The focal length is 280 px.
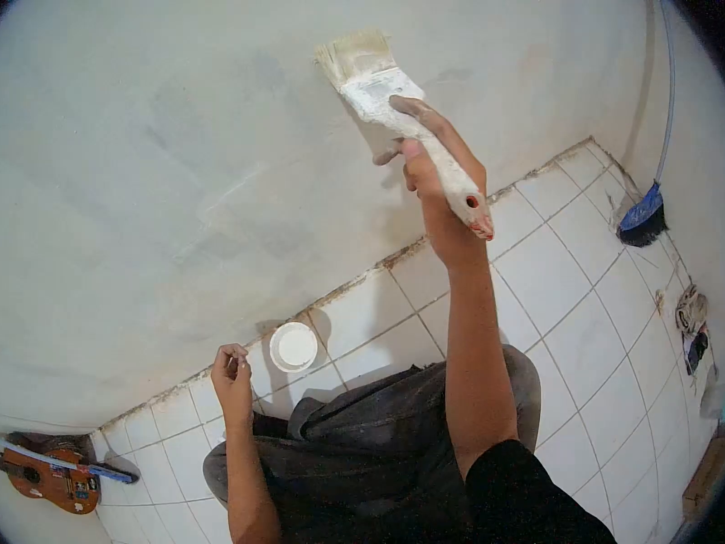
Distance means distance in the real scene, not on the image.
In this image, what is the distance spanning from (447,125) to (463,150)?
0.023 metres

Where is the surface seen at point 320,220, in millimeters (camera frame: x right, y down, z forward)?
(-62, -77, 405)

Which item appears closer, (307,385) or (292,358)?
(292,358)

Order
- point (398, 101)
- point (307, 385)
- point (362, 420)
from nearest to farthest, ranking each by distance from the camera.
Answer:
point (398, 101) → point (362, 420) → point (307, 385)

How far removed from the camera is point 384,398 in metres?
0.427

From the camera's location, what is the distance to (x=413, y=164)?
193 millimetres

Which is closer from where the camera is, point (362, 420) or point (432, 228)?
point (432, 228)

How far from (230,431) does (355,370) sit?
0.279 meters

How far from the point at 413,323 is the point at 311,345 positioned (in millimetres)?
212

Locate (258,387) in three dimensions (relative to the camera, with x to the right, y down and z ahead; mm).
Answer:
(-237, 268, 572)

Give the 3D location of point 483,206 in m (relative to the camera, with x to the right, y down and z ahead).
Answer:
(0.091, -0.048, 0.189)

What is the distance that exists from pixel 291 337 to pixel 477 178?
403mm

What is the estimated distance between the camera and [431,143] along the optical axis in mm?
192

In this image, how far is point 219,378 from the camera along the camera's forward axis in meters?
0.367

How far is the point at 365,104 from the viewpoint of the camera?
19.5 centimetres

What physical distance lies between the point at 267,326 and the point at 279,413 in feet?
0.654

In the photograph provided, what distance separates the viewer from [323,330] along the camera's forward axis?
590 mm

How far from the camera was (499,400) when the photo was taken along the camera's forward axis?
0.850ft

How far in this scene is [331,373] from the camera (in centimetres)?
55.4

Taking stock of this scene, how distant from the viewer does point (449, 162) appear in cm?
19.0

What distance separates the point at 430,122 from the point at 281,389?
1.886ft

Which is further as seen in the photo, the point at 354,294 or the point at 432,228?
the point at 354,294

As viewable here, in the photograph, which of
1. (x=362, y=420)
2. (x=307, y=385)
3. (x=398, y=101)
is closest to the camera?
(x=398, y=101)
